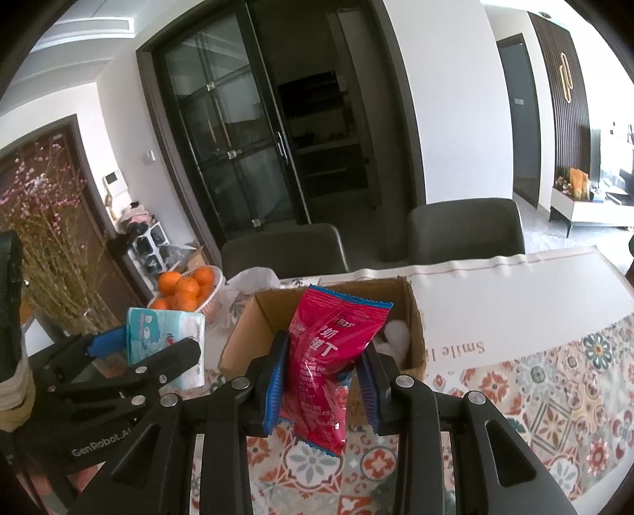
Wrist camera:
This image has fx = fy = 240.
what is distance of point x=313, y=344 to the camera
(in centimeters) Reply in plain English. Point x=313, y=344 sits about 10.4 centimetres away.
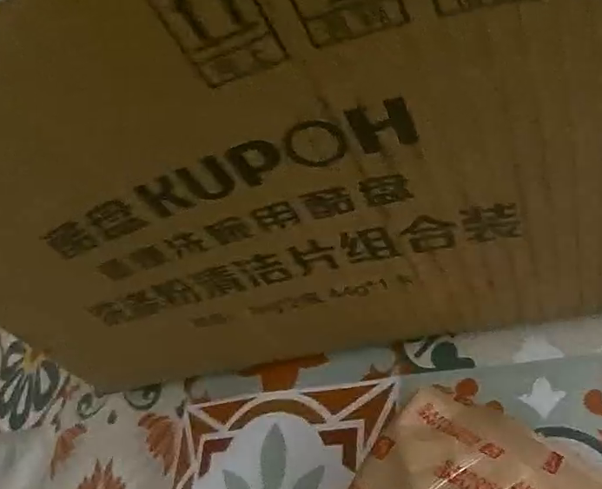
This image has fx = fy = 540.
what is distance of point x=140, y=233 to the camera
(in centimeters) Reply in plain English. Point x=140, y=233 sits about 13.5 centimetres away.
